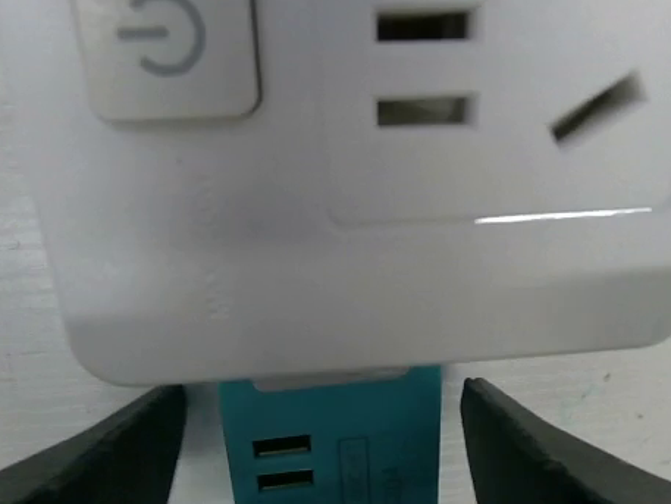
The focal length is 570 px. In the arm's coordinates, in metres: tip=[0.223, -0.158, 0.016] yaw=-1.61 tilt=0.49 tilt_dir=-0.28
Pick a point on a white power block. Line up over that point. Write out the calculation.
White power block: pixel (361, 156)
Spot straight below the gripper: (324, 388)
Gap right in the image ≈ 0.000 m
Gap up in the image ≈ 0.066 m
Image right, in the arm's axes = (cos(yaw), sin(yaw)) = (cos(-1.61), sin(-1.61)) = (-0.039, -0.999)
Image up, in the arm's axes = (-sin(yaw), cos(yaw)) = (0.999, -0.039)
Move = gap right · image right + gap up · image up = 0.000 · (-0.039, -0.999) + 0.066 · (0.999, -0.039) = (0.066, -0.003) m
Goal = tip + move = (0.223, -0.158) + (0.066, -0.003) = (0.289, -0.161) m
Distance to move = √(0.066² + (-0.003)²) = 0.066 m
Lined up before moving (within 0.02 m)? 0.066 ≥ 0.02, so no
